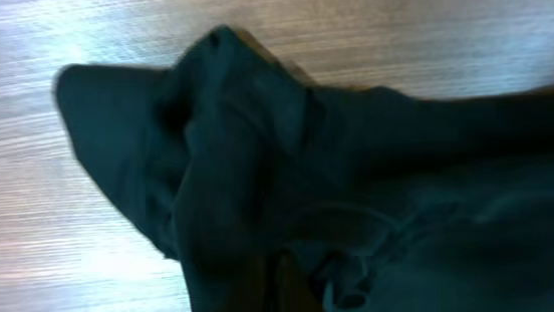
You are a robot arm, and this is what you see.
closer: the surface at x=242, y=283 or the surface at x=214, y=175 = surface at x=242, y=283
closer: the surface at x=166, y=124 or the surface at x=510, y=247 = surface at x=166, y=124
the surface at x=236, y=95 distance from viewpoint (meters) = 0.211
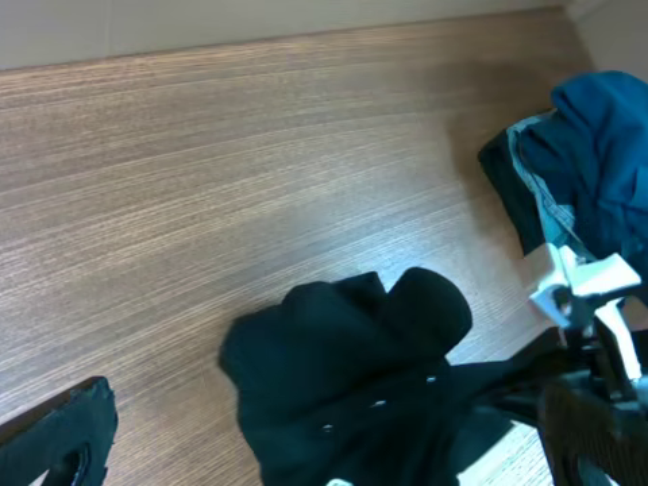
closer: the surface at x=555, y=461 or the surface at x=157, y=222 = surface at x=555, y=461
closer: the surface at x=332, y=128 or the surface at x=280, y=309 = surface at x=280, y=309
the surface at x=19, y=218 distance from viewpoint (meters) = 0.327
